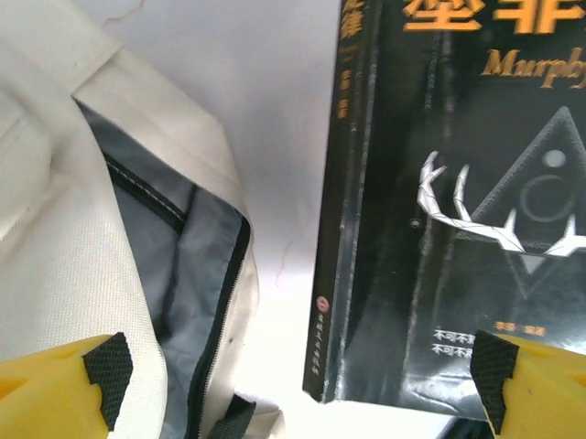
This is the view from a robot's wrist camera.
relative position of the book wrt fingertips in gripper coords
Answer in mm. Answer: 57 mm to the right / 10 mm up / 52 mm forward
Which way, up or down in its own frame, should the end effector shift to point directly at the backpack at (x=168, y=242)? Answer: down
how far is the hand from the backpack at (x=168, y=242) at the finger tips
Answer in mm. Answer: approx. 183 mm
